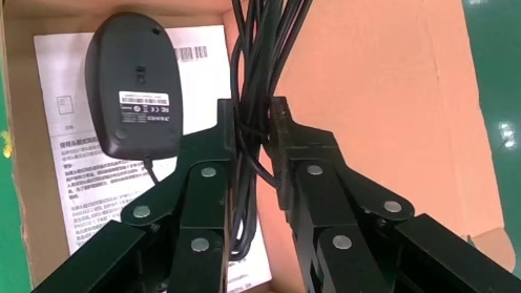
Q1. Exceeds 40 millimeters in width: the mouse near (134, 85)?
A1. yes

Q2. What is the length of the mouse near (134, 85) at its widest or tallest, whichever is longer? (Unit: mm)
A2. about 95 millimeters

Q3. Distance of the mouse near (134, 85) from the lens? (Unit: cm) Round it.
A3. about 28 centimeters

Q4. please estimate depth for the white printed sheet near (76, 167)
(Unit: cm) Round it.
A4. about 29 centimeters

